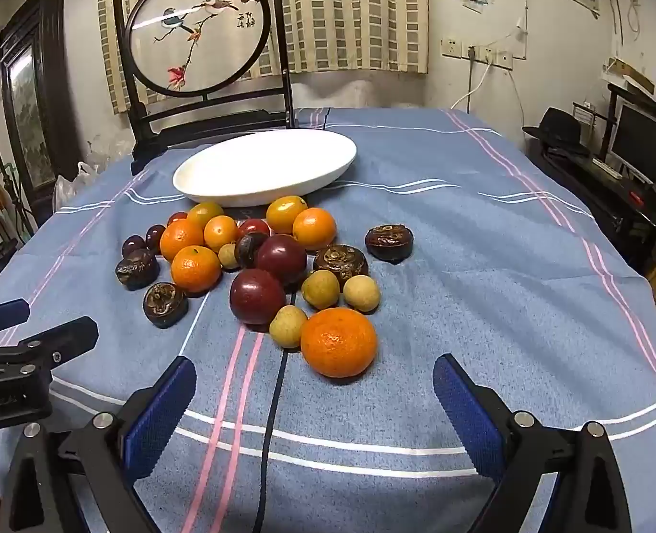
Give a pixel on the white dish, and its distance along the optical axis in inches.
column 266, row 168, 16.0 in
Locate the blue-striped tabletop and estimate the distance from the camera (inches).
column 482, row 255, 9.5 in
Determine whether the tangerine near column 338, row 342 is located at a distance greater than 10 in from the camera. (yes/no)
no
